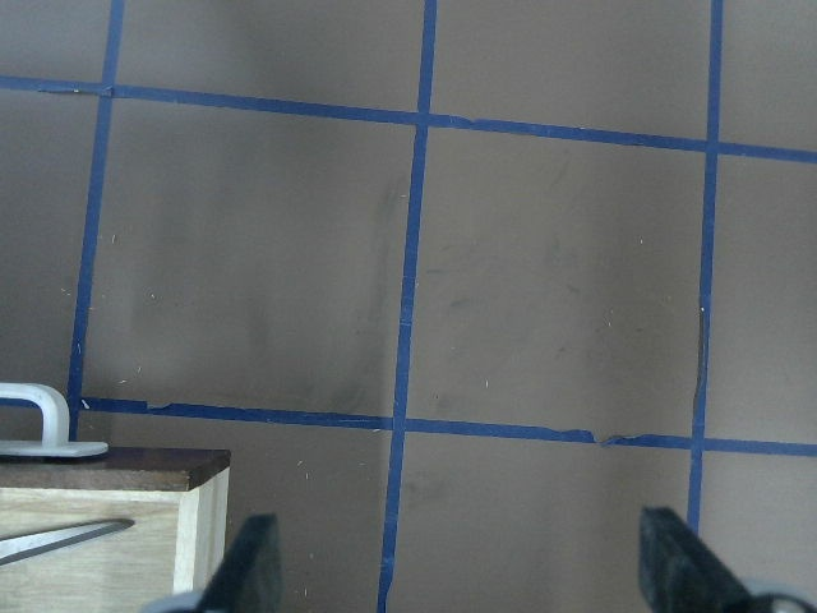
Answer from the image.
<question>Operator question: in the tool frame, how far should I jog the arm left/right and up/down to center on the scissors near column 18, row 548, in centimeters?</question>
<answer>22.8 centimeters to the left / 9.0 centimeters down.</answer>
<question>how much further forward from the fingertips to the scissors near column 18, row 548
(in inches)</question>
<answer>5.9 inches.</answer>
